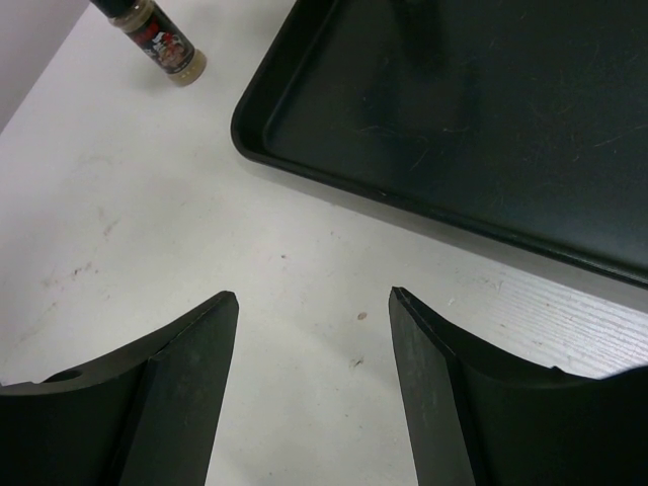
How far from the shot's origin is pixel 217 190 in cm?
31.8

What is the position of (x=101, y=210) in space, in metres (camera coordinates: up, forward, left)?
(0.034, 0.366, 0.207)

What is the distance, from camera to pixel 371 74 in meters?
0.294

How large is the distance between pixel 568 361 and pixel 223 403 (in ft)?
0.656

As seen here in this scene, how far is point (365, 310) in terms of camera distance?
240mm

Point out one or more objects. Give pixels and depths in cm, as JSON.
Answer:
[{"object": "squat whitish bottle", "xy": [157, 41], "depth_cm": 33.5}]

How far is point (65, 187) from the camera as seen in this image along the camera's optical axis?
1.313 feet

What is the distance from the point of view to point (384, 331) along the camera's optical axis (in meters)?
0.231

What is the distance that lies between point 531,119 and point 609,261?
98 mm

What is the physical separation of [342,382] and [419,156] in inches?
5.84

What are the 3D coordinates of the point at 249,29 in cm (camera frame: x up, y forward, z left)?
(20.1, 36.7, 7.1)

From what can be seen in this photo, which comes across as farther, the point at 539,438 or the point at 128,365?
the point at 128,365

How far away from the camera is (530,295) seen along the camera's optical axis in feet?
0.683

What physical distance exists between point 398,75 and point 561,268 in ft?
0.560

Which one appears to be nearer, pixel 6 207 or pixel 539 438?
pixel 539 438

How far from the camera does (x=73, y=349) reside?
0.322 meters

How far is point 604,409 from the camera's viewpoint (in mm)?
39

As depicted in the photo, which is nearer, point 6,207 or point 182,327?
point 182,327
